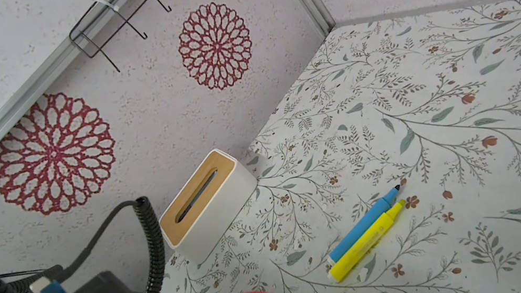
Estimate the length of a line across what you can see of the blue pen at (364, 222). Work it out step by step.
Actual size ≈ 11.5 cm
Opposite edges: (330, 258), (399, 188)
Size in the image = √((399 − 330)² + (258 − 188)²) = 98 px
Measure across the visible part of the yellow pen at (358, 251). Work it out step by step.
Actual size ≈ 11.6 cm
Opposite edges: (333, 278), (403, 203)
Size in the image = √((403 − 333)² + (278 − 203)²) = 103 px
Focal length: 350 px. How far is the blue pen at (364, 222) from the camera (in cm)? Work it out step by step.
Distance from the camera = focal length × actual size / size in the image = 350 × 11.5 / 98 = 41.1 cm
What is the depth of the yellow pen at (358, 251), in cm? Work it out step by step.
Distance from the camera = focal length × actual size / size in the image = 350 × 11.6 / 103 = 39.4 cm
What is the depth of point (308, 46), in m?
0.886
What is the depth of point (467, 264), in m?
0.338
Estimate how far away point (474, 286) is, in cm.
32.3
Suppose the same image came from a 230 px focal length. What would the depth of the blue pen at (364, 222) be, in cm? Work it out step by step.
Distance from the camera = focal length × actual size / size in the image = 230 × 11.5 / 98 = 27.0 cm
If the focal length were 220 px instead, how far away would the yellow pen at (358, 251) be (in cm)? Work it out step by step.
Distance from the camera = focal length × actual size / size in the image = 220 × 11.6 / 103 = 24.8 cm
